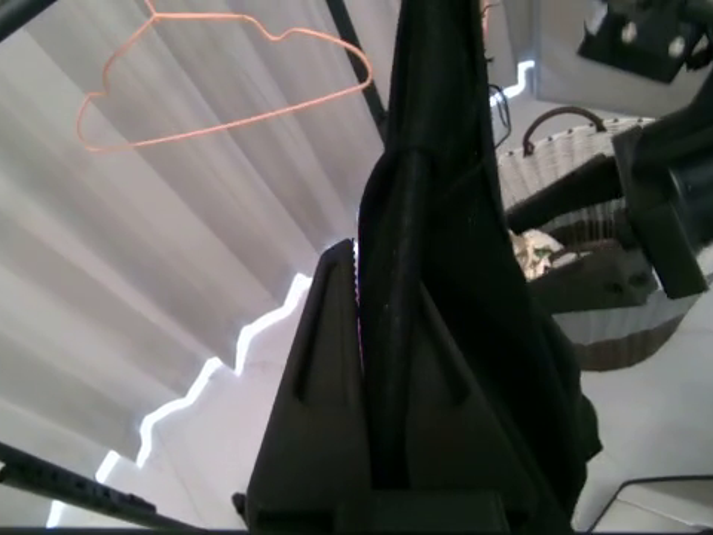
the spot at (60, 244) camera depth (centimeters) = 101.2
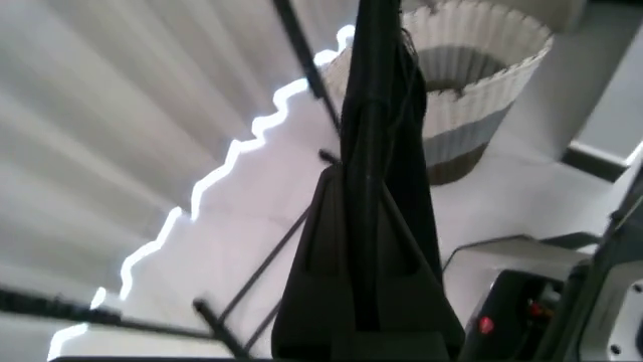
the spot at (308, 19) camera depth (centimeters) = 140.0
